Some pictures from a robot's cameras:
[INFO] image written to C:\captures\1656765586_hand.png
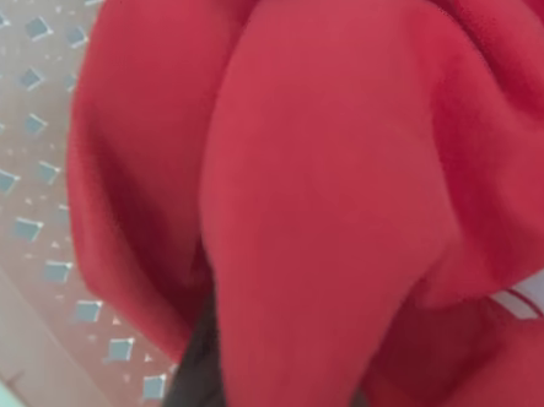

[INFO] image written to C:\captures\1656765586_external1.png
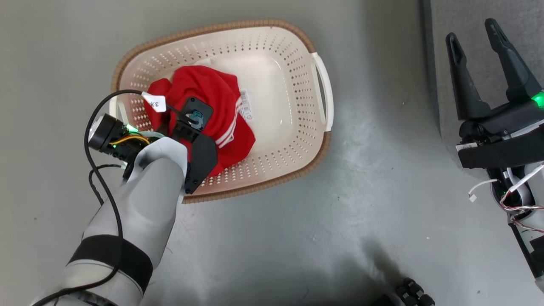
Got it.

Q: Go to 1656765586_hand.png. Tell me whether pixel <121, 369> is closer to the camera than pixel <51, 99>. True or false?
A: True
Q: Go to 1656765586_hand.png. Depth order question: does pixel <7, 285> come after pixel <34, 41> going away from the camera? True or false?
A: False
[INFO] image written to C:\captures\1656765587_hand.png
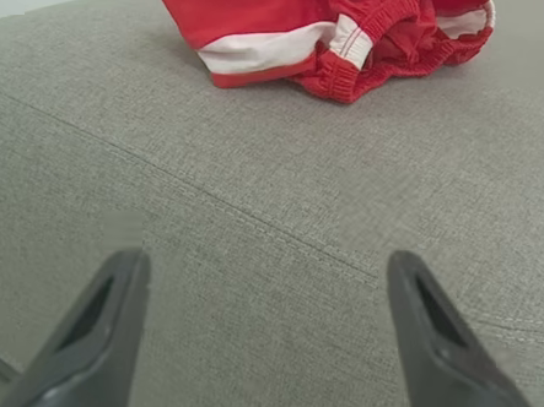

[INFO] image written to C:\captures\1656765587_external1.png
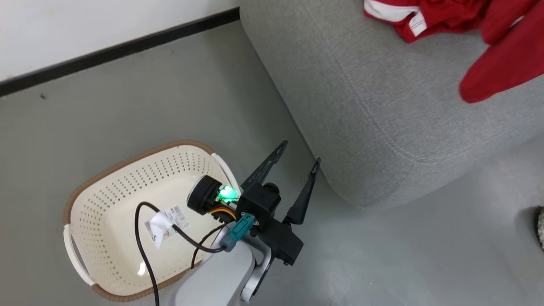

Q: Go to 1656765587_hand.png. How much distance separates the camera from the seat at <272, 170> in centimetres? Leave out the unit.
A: 35.1
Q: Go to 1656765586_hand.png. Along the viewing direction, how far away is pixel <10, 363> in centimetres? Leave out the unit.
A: 14.7
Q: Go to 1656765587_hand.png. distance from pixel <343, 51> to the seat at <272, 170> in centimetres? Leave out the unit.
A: 9.6
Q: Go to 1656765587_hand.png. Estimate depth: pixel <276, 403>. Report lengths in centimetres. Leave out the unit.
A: 33.4
